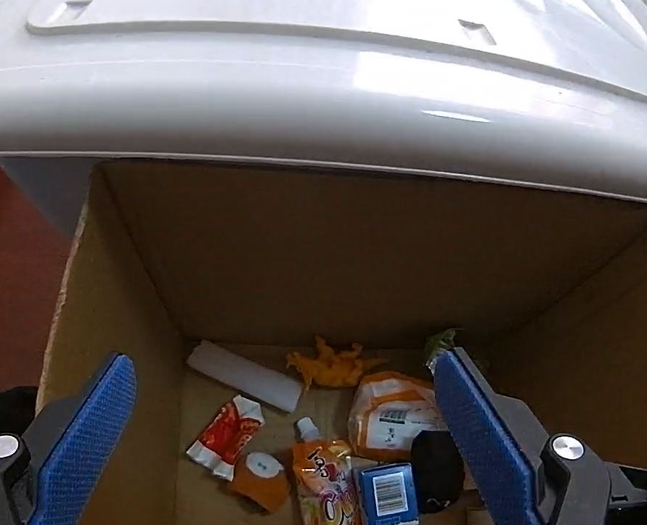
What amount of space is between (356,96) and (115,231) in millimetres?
151

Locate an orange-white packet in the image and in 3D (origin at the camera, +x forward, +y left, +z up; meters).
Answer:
(386, 410), at (0.417, -0.063, -0.144)

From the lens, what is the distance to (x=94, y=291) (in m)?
0.20

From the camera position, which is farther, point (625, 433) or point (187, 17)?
point (625, 433)

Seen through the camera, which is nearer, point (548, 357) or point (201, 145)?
point (201, 145)

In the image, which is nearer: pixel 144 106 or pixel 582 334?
pixel 144 106

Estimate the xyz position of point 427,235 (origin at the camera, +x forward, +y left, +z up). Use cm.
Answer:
(26.0, -6.2, 1.6)

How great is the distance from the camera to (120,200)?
0.23m

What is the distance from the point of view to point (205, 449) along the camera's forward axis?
38.9 centimetres

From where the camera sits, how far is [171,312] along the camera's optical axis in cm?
37.9

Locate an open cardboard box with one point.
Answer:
[212,265]

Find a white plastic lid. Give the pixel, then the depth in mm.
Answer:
(321, 19), 200 mm

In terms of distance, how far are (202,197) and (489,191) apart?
0.490ft

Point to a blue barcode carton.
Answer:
(390, 494)

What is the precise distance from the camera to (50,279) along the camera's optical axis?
0.49 meters

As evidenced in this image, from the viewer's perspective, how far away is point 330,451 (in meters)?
0.41

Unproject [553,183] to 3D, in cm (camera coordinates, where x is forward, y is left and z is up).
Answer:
(18.6, -10.8, 3.5)

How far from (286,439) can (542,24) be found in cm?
42.4

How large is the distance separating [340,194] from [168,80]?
103 mm

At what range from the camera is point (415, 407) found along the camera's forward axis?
42.1cm

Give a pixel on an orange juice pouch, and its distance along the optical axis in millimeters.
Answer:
(332, 505), 371 millimeters

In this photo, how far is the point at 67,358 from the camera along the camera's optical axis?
170 mm
